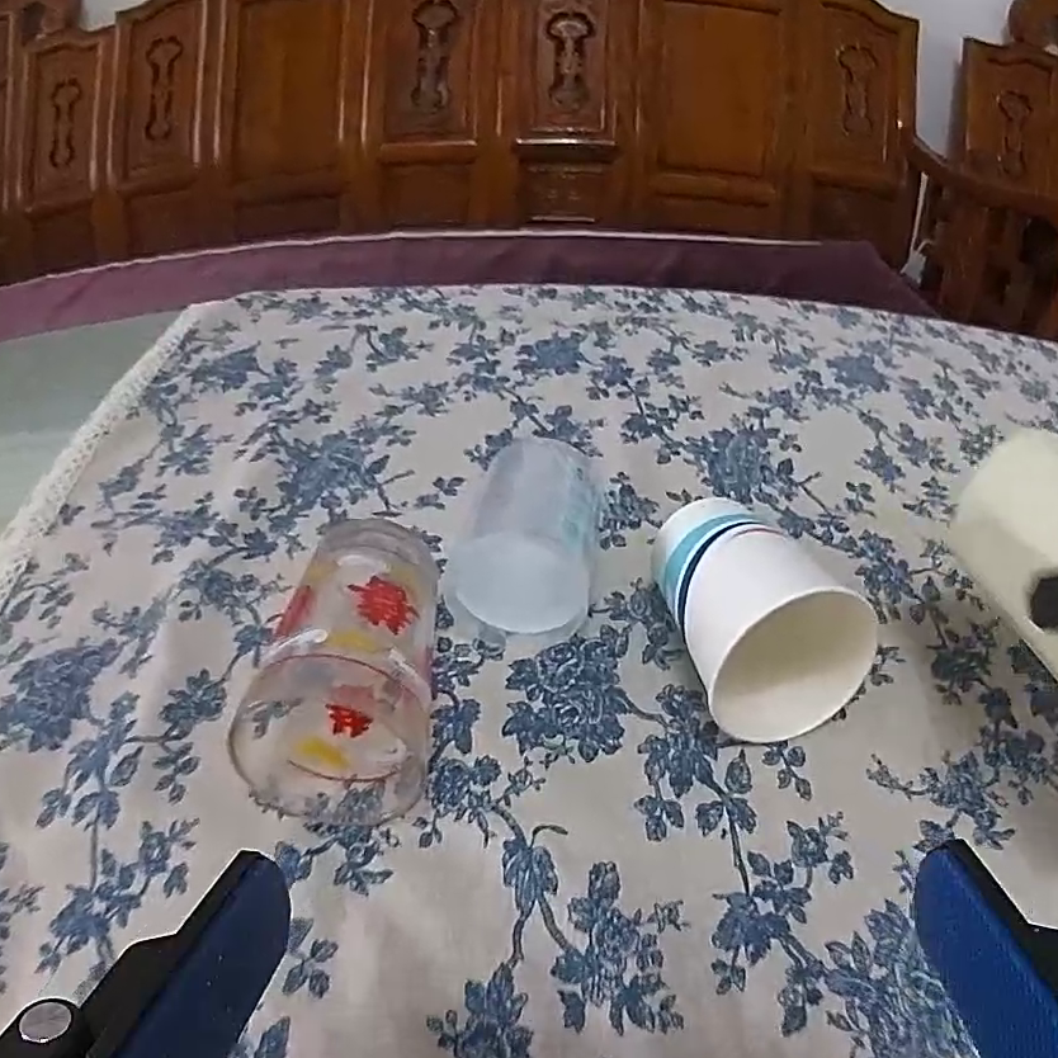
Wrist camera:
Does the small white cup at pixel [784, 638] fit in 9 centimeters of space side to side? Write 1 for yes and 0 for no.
1
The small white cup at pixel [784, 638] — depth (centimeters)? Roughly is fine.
28
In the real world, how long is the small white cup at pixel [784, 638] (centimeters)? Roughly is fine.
10
